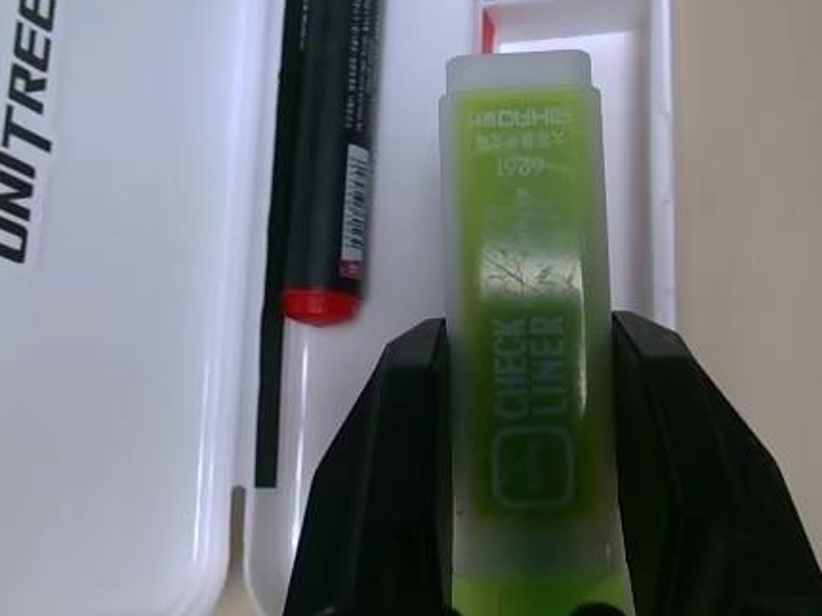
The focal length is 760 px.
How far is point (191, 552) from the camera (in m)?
0.152
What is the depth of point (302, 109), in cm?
16.2
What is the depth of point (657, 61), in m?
0.163
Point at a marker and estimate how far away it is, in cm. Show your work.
Position in the image: (328, 208)
Edges: (301, 86), (375, 92)
Span in the image = sqrt((375 - 301)^2 + (92 - 86)^2) = 74 px
Physical span: about 1.6 cm
Depth = focal length * physical span / span in the image = 760 * 1.6 / 74 = 16.4 cm
